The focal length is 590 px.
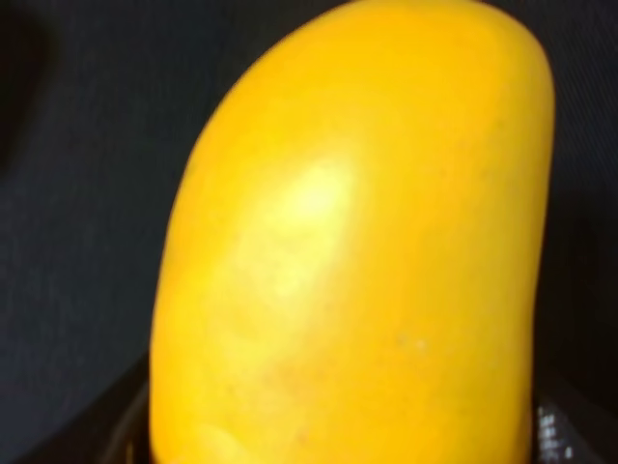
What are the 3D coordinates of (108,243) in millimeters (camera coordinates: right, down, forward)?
(-93, 5, 273)

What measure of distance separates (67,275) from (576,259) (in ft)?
0.753

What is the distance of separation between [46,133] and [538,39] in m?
0.217

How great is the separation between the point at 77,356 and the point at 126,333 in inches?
1.05

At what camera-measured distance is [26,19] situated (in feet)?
0.860

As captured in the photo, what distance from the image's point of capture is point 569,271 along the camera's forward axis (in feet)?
0.838

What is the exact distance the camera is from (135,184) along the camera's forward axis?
0.268m

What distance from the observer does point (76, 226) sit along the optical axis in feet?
0.898

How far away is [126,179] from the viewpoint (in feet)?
0.880

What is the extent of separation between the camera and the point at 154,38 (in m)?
0.258

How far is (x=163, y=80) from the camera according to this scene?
26.0 centimetres

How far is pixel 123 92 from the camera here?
263 mm

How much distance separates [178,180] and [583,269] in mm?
182

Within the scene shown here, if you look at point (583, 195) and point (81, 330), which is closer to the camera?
point (583, 195)

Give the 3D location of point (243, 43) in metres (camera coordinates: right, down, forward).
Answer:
(-0.029, -0.082, 0.254)

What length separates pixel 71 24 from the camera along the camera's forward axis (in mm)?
260

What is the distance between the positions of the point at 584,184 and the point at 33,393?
0.889 ft

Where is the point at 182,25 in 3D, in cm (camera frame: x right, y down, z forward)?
(-5.5, -9.0, 25.6)

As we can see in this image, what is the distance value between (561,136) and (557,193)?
0.079 ft
